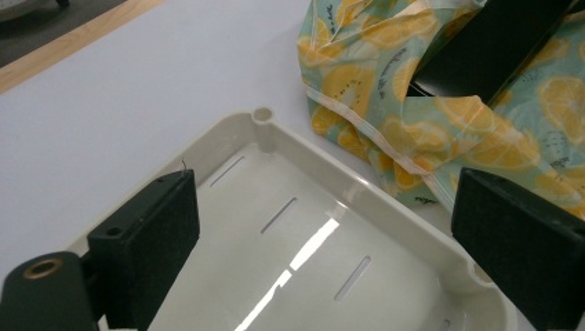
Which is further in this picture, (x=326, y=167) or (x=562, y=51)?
(x=562, y=51)

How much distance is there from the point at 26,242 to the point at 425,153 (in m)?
0.28

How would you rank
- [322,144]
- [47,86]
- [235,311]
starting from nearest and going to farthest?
[235,311], [322,144], [47,86]

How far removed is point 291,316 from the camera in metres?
0.18

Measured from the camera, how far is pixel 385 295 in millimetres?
179

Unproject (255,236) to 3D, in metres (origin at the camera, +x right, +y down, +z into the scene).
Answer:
(-0.024, 0.049, 0.204)

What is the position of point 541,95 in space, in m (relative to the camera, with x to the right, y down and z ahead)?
(0.170, -0.047, 0.201)

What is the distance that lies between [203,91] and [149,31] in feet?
0.41

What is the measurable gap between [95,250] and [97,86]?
29.2 cm

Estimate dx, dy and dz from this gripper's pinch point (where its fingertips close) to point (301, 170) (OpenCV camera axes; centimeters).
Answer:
(-0.3, -0.3, 11.3)

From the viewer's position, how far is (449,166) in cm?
16.7

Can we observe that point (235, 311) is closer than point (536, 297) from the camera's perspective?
No

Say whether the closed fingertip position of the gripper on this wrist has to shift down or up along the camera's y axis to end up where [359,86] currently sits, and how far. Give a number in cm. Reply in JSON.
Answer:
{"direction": "up", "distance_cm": 5.9}

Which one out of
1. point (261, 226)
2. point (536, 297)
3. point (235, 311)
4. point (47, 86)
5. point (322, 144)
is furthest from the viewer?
point (47, 86)

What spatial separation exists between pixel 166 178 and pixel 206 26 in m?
0.29

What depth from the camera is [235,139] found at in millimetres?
232

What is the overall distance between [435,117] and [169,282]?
0.15 meters

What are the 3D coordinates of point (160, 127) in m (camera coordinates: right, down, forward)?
(-0.114, -0.033, 0.260)

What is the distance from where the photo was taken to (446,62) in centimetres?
20.2

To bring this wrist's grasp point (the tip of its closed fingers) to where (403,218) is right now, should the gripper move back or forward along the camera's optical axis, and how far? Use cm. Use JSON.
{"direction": "forward", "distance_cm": 6.1}

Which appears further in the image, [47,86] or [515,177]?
[47,86]

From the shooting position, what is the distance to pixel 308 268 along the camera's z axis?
19.1 cm

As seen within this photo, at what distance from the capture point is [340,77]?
20.4 centimetres

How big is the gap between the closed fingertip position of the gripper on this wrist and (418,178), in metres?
0.10

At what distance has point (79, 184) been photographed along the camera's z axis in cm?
23.6

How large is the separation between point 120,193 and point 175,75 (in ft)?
0.42

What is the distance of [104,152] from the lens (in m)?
0.25
